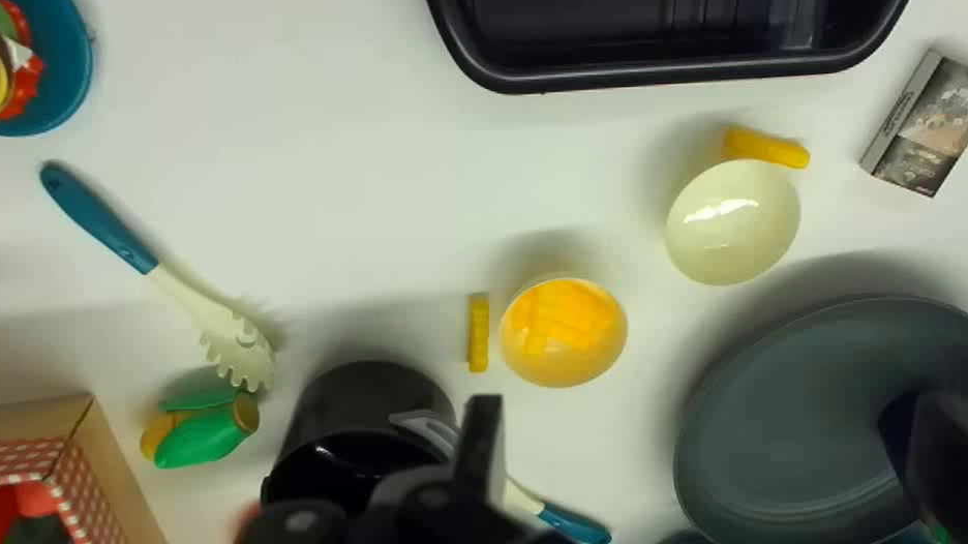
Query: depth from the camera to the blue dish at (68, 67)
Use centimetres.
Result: 37.5 centimetres
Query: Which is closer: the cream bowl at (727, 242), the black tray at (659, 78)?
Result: The black tray
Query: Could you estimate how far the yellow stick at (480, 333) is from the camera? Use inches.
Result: 19.6 inches
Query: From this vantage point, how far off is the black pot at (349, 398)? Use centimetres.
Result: 45.1 centimetres
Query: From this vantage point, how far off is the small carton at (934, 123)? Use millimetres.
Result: 444 millimetres
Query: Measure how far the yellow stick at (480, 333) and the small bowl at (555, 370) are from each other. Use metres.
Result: 0.055 metres
